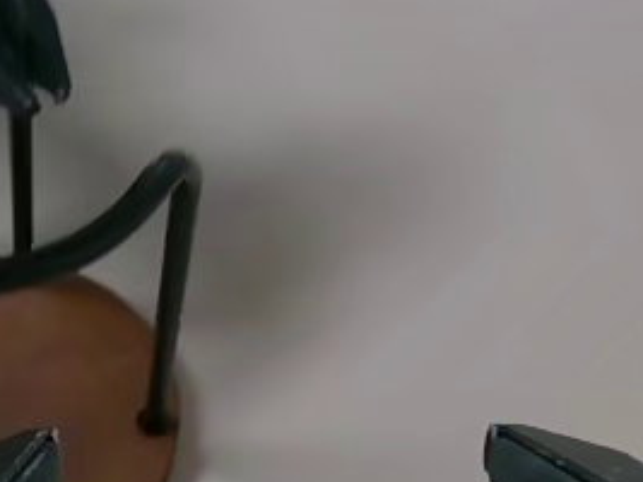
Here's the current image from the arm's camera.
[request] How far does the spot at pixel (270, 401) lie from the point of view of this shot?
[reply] 0.284 metres
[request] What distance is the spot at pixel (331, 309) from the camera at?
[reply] 0.309 metres
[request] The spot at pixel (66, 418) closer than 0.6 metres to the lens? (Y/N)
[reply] Y
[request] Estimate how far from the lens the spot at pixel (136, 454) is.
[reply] 0.257 metres
